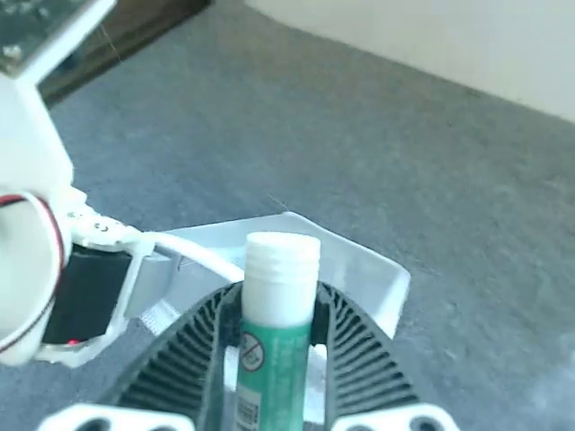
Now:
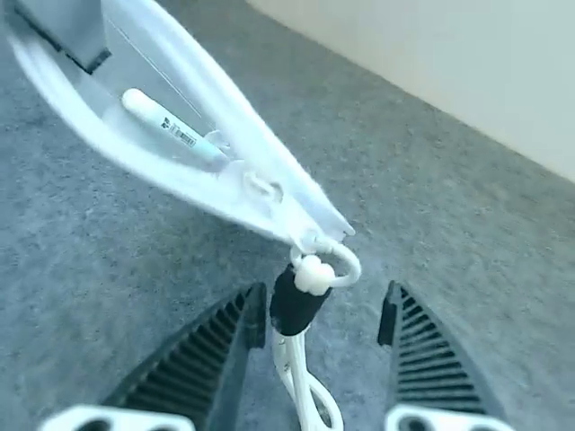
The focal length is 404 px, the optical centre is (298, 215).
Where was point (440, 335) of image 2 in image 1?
on the gripper
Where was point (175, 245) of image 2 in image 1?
hidden
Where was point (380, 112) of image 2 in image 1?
[423, 119]
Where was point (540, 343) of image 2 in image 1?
out of view
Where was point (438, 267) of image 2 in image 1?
[506, 287]
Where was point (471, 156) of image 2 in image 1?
[525, 145]
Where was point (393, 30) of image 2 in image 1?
[418, 28]
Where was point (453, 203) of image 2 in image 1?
[512, 209]
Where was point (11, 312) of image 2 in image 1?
hidden
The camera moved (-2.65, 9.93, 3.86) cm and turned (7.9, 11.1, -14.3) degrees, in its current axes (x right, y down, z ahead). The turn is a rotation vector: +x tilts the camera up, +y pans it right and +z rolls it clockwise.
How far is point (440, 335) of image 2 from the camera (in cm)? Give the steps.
Match in image 1: it moves with the camera, so can't triangulate
Estimated depth: about 9.9 cm
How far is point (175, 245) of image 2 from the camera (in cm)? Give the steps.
Match in image 1: hidden, so can't triangulate
Estimated depth: about 28.3 cm
